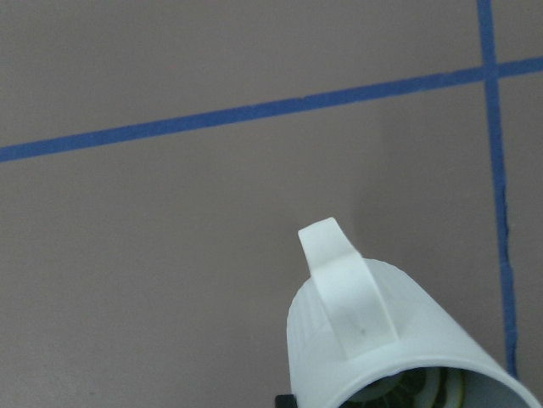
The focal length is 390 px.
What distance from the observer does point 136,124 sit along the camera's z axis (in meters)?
0.27

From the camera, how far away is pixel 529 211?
0.932 ft

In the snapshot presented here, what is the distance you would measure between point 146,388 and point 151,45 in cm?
24.5

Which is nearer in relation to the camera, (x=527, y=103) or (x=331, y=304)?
(x=331, y=304)

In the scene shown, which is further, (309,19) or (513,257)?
(513,257)

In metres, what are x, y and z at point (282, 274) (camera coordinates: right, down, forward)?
(0.007, 0.049, 0.285)

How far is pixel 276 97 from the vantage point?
27.2cm

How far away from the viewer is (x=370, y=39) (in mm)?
269

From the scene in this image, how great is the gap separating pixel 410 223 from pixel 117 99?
222 mm

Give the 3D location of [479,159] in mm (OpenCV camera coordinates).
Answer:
(147, -33, 279)

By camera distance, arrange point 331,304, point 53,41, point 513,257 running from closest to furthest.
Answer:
point 331,304 → point 53,41 → point 513,257

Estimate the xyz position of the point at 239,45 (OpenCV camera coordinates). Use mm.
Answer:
(-22, -109, 267)

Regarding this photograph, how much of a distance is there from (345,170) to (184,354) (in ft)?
0.58

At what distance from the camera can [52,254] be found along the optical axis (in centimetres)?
28.0

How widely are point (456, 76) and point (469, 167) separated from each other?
64mm

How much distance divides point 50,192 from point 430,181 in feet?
0.88

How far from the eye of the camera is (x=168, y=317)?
286mm

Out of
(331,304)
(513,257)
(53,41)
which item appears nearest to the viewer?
(331,304)

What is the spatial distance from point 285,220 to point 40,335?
196 millimetres

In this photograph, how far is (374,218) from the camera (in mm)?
282

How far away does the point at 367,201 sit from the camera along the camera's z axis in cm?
28.0

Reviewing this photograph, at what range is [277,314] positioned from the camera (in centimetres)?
28.8

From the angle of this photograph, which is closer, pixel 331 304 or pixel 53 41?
pixel 331 304
